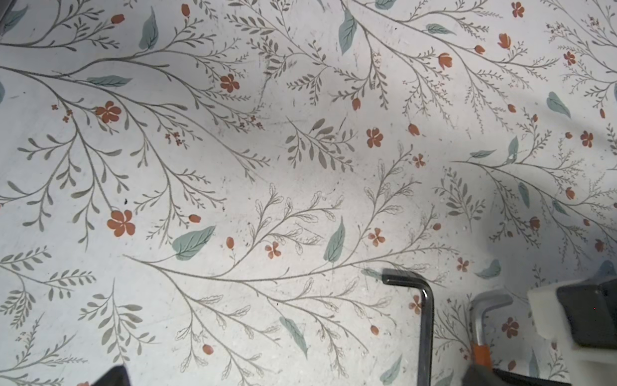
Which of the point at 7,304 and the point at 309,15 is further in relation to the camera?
the point at 309,15

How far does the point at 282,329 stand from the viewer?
0.25 metres

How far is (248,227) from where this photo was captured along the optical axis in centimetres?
25.5

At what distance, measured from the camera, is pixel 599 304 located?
181 mm

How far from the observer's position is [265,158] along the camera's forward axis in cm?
26.6

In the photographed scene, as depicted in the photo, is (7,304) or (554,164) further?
(554,164)

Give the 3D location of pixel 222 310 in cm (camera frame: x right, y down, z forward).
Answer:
(-6.3, 8.0, 24.2)

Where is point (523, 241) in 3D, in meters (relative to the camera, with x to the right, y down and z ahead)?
(0.198, 0.042, 0.319)

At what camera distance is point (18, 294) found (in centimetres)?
21.2

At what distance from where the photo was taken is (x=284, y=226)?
0.26 metres

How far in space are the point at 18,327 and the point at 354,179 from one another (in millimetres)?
254

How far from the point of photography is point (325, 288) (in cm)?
26.4

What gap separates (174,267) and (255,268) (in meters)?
0.06

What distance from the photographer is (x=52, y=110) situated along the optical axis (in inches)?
9.04

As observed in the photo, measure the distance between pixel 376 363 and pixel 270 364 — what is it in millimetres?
84

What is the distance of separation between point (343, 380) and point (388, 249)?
10.1 cm

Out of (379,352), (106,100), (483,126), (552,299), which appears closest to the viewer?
(552,299)

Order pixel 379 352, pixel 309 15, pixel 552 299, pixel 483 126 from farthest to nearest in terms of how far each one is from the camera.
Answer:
pixel 483 126 → pixel 309 15 → pixel 379 352 → pixel 552 299

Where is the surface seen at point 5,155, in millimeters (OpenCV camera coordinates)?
(-205, -24, 219)

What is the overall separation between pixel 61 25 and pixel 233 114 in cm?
13.6

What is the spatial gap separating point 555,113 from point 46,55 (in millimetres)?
451

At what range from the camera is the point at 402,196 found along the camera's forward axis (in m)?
0.29

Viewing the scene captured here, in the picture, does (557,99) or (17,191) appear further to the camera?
(557,99)
